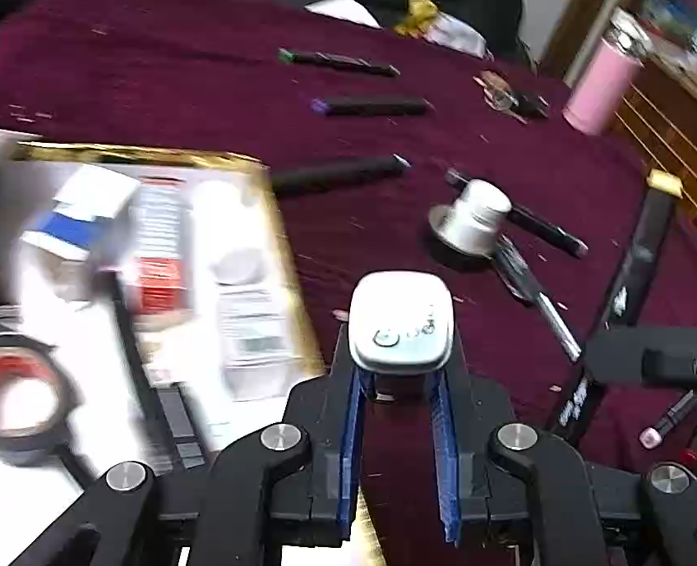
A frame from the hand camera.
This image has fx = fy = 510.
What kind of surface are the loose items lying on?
A dark maroon cloth
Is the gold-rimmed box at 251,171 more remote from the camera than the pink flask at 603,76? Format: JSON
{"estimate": false}
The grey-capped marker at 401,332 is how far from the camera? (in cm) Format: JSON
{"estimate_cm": 9.3}
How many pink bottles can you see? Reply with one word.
One
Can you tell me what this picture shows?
A black gripper with blue inner pads holds a small white-topped object above a cluttered surface with markers, a box of assorted supplies and a pink bottle.
